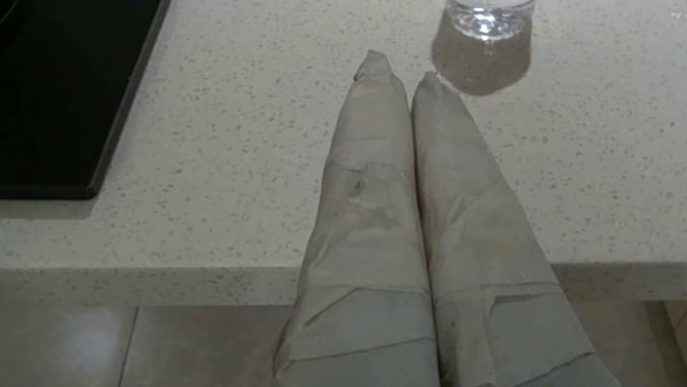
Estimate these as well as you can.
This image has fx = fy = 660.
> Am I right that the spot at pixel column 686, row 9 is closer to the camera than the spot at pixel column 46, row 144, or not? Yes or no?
No.
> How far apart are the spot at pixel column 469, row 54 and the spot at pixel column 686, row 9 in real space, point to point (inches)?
6.7
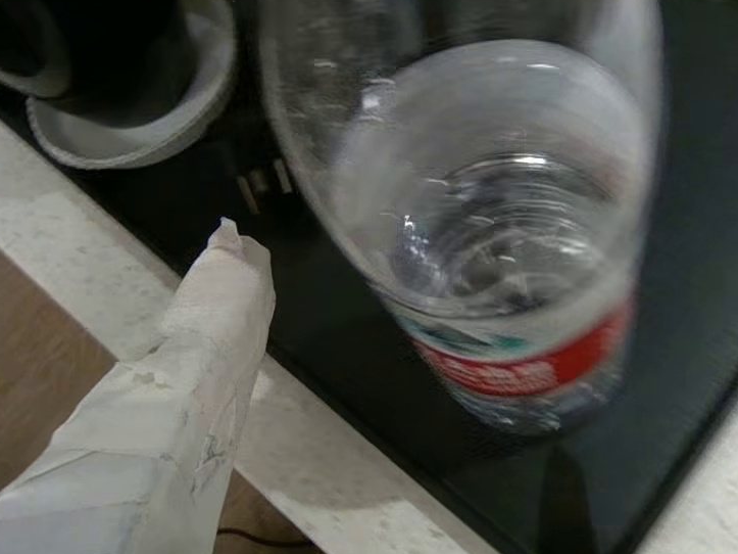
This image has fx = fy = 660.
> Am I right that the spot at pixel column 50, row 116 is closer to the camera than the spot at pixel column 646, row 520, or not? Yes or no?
No.
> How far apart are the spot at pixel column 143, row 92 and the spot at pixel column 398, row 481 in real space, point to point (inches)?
7.5
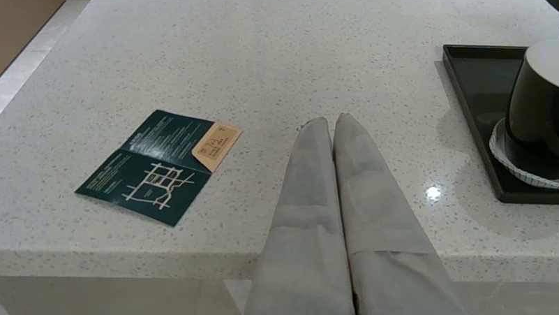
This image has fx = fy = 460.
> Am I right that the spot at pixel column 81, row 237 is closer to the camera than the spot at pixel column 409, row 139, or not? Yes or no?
Yes.
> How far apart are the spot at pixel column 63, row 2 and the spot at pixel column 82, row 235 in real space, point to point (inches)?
110.6
